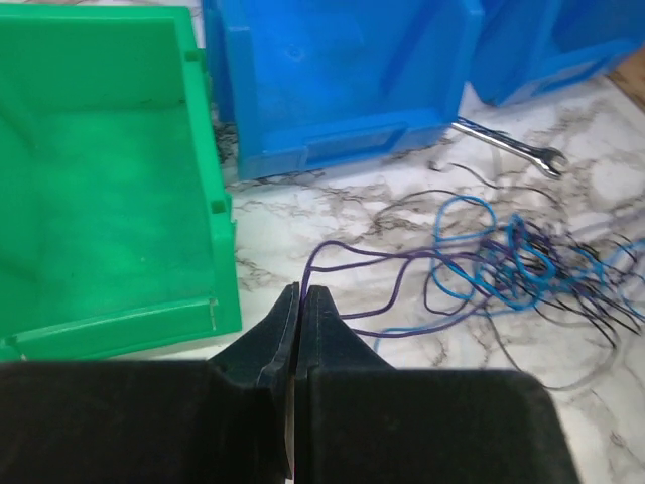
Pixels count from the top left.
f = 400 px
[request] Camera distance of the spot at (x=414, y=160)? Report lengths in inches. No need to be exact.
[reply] About 13 inches
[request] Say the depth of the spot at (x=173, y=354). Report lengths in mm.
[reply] About 239 millimeters
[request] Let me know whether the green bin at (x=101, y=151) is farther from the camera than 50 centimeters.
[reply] Nope
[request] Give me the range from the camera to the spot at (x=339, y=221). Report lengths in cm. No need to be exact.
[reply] About 29 centimeters
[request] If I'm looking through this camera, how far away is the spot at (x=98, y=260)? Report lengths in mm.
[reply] About 242 millimeters
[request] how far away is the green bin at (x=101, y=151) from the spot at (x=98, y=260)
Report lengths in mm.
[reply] About 75 millimeters
